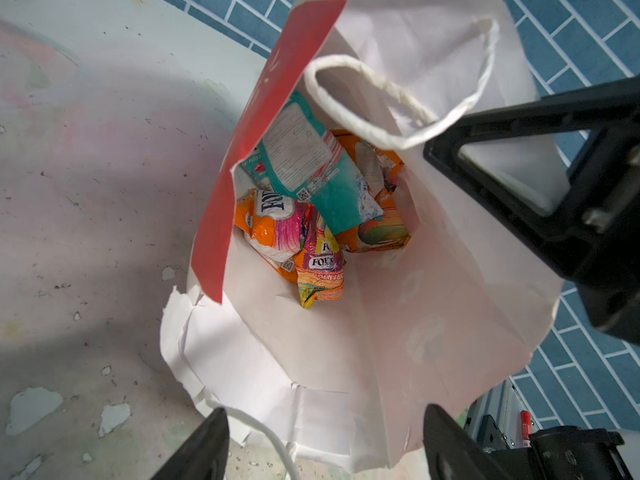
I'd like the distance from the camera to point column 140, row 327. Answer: 7.3 inches.
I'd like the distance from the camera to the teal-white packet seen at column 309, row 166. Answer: 8.6 inches.
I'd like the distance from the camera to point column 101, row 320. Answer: 6.8 inches.
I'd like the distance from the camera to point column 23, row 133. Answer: 7.9 inches.
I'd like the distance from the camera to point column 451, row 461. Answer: 2.6 inches.
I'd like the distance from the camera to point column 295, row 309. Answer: 9.8 inches.
